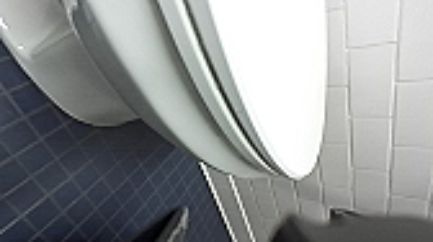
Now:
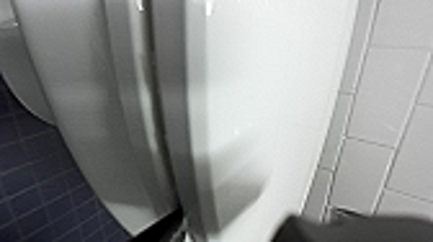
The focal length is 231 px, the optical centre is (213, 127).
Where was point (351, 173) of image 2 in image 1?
[363, 80]
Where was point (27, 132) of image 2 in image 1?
[78, 138]
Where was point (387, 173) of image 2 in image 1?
[395, 67]
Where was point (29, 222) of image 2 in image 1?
[107, 209]
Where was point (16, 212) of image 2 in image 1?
[95, 203]
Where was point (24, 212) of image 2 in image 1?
[101, 202]
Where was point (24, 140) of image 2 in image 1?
[79, 145]
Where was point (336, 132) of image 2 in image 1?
[338, 48]
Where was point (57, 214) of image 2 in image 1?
[125, 198]
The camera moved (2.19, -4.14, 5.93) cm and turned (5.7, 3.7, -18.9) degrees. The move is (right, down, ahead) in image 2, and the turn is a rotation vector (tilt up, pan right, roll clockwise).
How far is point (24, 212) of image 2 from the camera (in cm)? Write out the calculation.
In image 1: (101, 202)
Lens distortion: small
Without the rotation = (101, 202) rotated by (-5.7, -3.7, 18.9) degrees = (55, 185)
Parallax in x = 55 − 24 = 31 px
Pixels from centre = 55 − 213 = -158 px
Depth = (focal length × move right − pixels from centre × move ahead) ÷ parallax = (231 × 2.19 − (-158) × 5.93) ÷ 31 = (505.89 − (-936.94)) ÷ 31 = 1442.83 ÷ 31 = 46.5 cm
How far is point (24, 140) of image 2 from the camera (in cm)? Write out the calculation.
In image 1: (79, 145)
Lens distortion: small
Without the rotation = (79, 145) rotated by (-5.7, -3.7, 18.9) degrees = (56, 120)
Parallax in x = 56 − 24 = 32 px
Pixels from centre = 56 − 213 = -157 px
Depth = (focal length × move right − pixels from centre × move ahead) ÷ parallax = (231 × 2.19 − (-157) × 5.93) ÷ 32 = (505.89 − (-931.01)) ÷ 32 = 1436.9 ÷ 32 = 44.9 cm
